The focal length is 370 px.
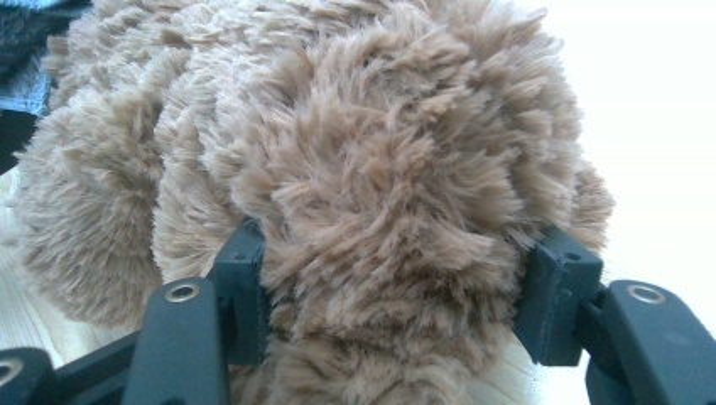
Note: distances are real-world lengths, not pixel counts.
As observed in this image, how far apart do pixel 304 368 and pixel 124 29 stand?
146 millimetres

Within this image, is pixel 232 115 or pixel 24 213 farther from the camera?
pixel 24 213

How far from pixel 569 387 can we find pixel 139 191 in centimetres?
15.5

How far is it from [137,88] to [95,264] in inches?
2.59

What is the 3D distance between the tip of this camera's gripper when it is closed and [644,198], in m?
0.112

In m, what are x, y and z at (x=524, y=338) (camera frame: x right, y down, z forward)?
(0.036, 0.030, 0.080)

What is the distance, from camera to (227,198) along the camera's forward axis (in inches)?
3.63

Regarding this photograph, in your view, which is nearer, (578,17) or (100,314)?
(100,314)

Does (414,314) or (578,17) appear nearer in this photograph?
(414,314)

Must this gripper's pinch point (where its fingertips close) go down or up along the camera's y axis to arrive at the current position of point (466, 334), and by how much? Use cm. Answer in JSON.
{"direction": "down", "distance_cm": 2.2}

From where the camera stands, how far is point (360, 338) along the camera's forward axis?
7.7cm

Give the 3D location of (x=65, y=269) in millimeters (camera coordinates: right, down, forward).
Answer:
(-106, 24, 132)

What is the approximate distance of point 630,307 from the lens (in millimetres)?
62

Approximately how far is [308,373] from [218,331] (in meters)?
0.027

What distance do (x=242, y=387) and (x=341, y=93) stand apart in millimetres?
69

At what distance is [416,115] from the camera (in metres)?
0.073

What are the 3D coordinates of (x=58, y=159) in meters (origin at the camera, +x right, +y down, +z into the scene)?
(-0.105, -0.015, 0.127)

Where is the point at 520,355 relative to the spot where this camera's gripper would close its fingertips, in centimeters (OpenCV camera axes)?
(4.4, 4.3, 0.5)

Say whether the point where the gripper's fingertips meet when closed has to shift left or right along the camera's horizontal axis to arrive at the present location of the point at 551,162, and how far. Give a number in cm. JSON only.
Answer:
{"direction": "right", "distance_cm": 3.4}

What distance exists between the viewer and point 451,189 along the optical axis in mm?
75

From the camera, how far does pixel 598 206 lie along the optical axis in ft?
0.308

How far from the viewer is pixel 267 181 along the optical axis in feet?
0.260

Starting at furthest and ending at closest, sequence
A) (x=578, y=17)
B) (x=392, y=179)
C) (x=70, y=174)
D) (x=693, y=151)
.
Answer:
(x=578, y=17)
(x=693, y=151)
(x=70, y=174)
(x=392, y=179)

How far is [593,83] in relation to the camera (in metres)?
0.205

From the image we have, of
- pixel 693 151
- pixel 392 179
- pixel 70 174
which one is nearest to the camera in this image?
pixel 392 179

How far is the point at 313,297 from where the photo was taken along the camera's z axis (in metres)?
0.076

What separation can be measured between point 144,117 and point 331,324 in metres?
0.100
